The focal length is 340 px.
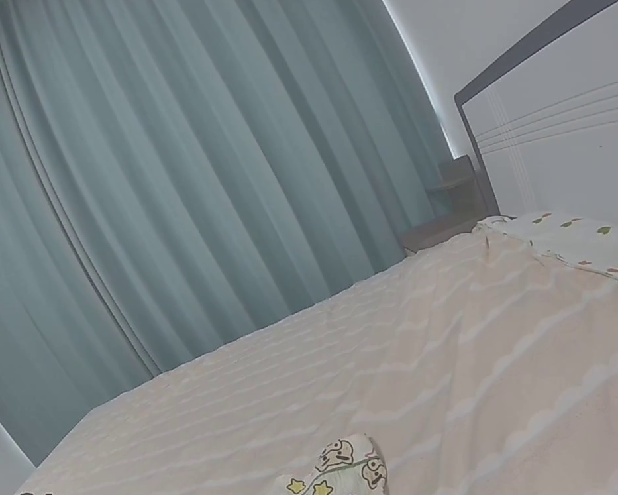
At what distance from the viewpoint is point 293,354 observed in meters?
0.835

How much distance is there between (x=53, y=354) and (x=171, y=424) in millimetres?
1520

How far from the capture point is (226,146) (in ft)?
4.916

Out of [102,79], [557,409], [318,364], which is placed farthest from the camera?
[102,79]

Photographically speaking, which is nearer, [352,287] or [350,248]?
[352,287]

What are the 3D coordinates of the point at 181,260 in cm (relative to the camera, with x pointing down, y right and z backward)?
(4.5, -59.8, -159.3)

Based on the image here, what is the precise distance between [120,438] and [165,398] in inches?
7.67

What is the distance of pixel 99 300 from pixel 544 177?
1.923 m

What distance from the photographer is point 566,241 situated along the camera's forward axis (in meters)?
0.466

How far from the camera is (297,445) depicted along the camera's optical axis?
17.25 inches

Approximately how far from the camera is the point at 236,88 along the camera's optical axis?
145.9 centimetres

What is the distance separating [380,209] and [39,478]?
1.712 m

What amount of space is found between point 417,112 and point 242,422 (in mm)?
1375

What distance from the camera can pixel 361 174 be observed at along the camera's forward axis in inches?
59.60

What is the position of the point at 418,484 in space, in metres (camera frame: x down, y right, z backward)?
(0.222, 0.106, -0.266)

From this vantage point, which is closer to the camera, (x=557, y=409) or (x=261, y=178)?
(x=557, y=409)

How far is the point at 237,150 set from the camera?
1.495m

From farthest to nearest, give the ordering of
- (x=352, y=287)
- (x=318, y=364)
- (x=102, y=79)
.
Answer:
(x=102, y=79) → (x=352, y=287) → (x=318, y=364)

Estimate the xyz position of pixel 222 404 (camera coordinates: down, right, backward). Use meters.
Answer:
(0.358, -0.212, -0.740)

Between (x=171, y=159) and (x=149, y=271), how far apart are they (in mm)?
531

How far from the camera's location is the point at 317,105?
147.1cm

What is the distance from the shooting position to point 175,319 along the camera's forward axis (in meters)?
1.635

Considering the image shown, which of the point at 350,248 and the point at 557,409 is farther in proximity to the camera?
the point at 350,248
